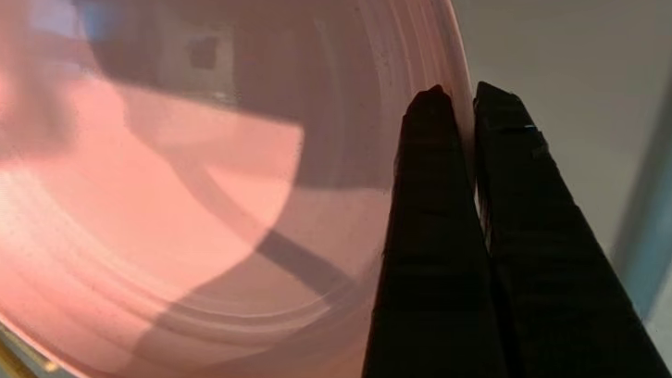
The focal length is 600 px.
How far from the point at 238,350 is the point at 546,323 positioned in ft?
0.511

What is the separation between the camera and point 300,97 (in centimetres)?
18.6

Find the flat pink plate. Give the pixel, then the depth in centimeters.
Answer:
[104, 149], 22.9 centimeters

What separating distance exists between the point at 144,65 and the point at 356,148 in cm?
8.6

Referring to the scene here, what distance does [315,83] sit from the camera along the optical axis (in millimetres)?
180

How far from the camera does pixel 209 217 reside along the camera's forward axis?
21.9 centimetres

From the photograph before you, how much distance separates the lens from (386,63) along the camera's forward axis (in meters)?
0.154

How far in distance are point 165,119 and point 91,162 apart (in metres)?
0.035

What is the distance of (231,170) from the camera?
0.689 ft

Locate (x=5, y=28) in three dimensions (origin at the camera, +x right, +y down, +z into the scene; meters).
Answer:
(-0.112, -0.055, 0.218)

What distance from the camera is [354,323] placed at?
0.183 metres

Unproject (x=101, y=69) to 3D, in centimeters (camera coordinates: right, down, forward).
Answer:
(-8.1, -4.2, 22.1)

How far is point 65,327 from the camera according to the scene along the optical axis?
0.770 feet

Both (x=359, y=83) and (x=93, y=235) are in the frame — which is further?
(x=93, y=235)

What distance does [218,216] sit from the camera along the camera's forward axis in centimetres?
21.7

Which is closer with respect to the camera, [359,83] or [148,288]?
[359,83]

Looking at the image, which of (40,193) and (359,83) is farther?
(40,193)

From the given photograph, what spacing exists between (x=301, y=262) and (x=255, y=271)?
0.020 metres
